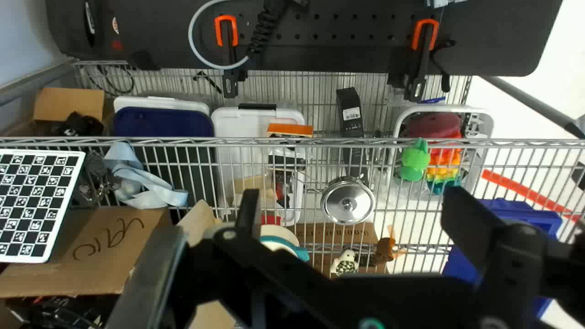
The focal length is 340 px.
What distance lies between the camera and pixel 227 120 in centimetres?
106.5

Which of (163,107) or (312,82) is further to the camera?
(312,82)

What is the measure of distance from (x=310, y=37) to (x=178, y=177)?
40.8cm

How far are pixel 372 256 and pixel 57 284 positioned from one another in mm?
637

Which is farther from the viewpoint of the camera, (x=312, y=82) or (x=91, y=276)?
(x=312, y=82)

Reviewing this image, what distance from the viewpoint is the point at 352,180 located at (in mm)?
633

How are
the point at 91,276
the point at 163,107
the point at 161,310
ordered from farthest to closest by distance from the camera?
1. the point at 163,107
2. the point at 91,276
3. the point at 161,310

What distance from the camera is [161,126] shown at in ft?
3.353

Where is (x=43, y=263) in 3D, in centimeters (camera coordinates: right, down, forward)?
(-43.8, 17.2, 58.7)

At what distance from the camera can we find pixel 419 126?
1076 millimetres

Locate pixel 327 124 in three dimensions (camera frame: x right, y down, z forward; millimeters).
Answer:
(139, -165, 1357)

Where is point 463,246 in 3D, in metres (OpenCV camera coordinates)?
(0.072, 0.034, 0.142)

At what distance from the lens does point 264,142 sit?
653mm

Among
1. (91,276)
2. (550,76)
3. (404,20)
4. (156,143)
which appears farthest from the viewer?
(550,76)

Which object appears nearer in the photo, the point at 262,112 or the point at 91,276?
the point at 91,276

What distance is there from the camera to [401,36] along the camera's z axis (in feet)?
1.554

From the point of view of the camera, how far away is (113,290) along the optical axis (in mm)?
537

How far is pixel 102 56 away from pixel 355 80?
87.0 centimetres

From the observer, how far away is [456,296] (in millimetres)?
93

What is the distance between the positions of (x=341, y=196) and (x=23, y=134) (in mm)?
993

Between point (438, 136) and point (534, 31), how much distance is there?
58.8 centimetres

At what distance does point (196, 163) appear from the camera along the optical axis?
659mm

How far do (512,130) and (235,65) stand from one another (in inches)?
50.84
